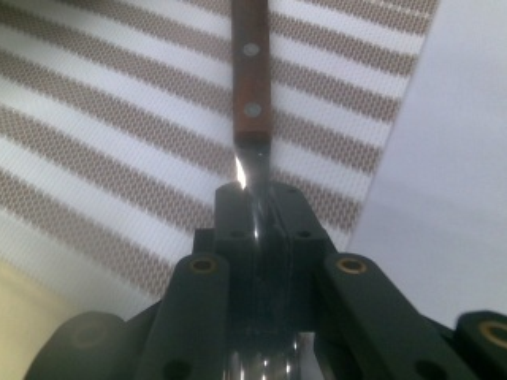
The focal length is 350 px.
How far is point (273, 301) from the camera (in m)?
0.08
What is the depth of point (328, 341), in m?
0.07
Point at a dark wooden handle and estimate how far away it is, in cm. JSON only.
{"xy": [251, 98], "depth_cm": 10.0}
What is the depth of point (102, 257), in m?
0.11
